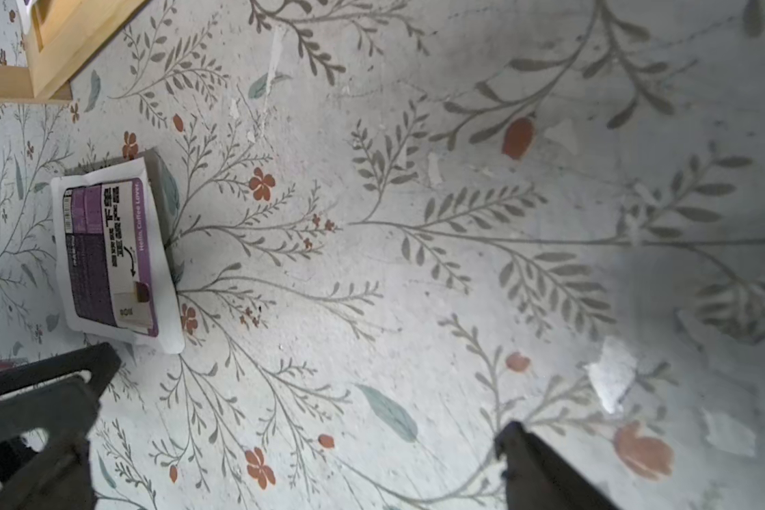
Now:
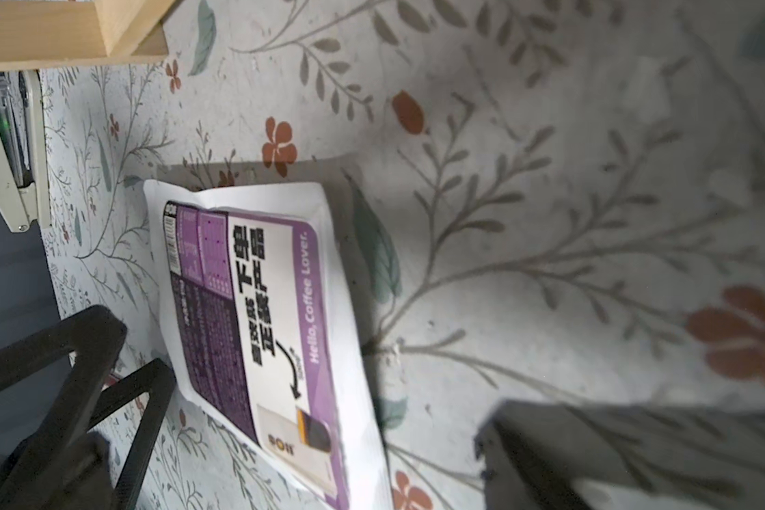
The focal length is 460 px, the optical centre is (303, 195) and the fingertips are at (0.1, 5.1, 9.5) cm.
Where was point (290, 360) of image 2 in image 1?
[130, 254]
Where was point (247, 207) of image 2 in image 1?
[112, 178]
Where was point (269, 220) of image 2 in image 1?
[121, 181]
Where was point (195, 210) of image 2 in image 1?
[83, 188]
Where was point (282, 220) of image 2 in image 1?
[128, 179]
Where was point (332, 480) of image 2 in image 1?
[150, 317]
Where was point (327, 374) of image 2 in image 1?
[147, 255]
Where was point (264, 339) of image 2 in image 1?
[118, 248]
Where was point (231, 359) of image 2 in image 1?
[100, 273]
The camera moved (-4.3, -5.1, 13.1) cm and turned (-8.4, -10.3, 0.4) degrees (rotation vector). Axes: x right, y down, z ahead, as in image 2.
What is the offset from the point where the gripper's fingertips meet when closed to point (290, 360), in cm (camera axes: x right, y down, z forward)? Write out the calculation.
Match in image 1: (130, 254)
Lens distortion: small
Without the rotation = (130, 254) rotated by (8.4, 10.3, -0.4) degrees = (221, 186)
Parallax in y = 186 − 360 = -174 px
Pixels from centre = 186 − 195 = -9 px
Depth = (focal length × move down − pixels from centre × move ahead) / parallax = (460 × (-5.1) − (-9) × 13.1) / (-174) = (-2346 − (-117.9)) / (-174) = -2228.1 / (-174) = 12.8 cm
Right of the camera ≈ -0.4 cm
Down from the camera ≈ 4.3 cm
Offset = (right, down, depth) − fingertips = (-0.4, 4.3, 12.8) − (0.1, 5.1, 9.5) = (-0.5, -0.8, 3.3) cm
If I closed now, would that point be between the fingertips? no
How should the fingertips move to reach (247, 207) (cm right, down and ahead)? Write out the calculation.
Match in image 1: (112, 178)
Lens distortion: small
Without the rotation = (112, 178) rotated by (8.4, 10.3, -0.4) degrees = (201, 113)
Parallax in y = 113 − 207 = -94 px
Pixels from centre = 113 − 195 = -82 px
Depth = (focal length × move down − pixels from centre × move ahead) / parallax = (460 × (-5.1) − (-82) × 13.1) / (-94) = (-2346 − (-1074.2)) / (-94) = -1271.8 / (-94) = 13.5 cm
Right of the camera = (x − centre x) × depth / focal length = (247 − 303) × 13.5 / 460 = -1.6 cm
Down from the camera = (y − centre y) × depth / focal length = (207 − 195) × 13.5 / 460 = 0.4 cm
Offset = (right, down, depth) − fingertips = (-1.6, 0.4, 13.5) − (0.1, 5.1, 9.5) = (-1.7, -4.7, 4.0) cm
If I closed now, would that point be between the fingertips? no
